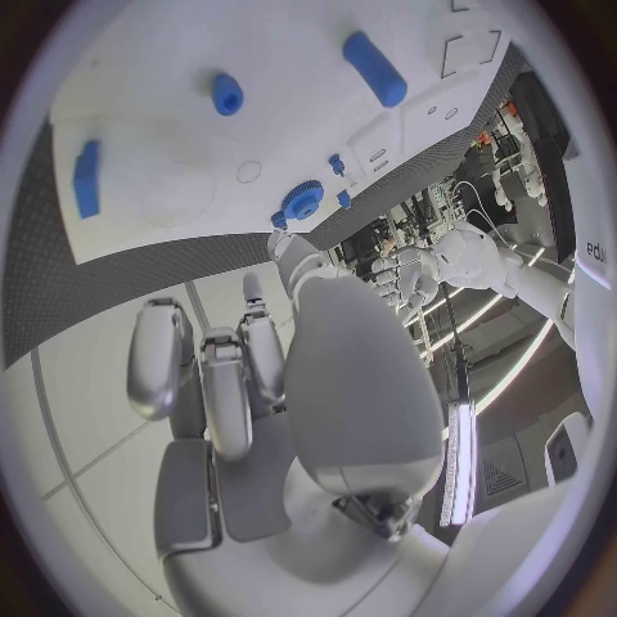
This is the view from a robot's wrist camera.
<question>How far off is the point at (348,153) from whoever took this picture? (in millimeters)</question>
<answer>Roughly 178 millimeters from the viewpoint.</answer>
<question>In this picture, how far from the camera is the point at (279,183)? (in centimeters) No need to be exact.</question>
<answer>Roughly 18 centimeters from the viewpoint.</answer>
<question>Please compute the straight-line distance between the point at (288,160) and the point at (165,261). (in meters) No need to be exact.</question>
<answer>Roughly 0.18 meters in a straight line.</answer>
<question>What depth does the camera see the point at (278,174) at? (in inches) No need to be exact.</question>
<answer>Roughly 6 inches.</answer>
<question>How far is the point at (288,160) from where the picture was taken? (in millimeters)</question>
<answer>About 147 millimeters.</answer>
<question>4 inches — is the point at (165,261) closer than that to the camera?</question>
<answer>No.</answer>
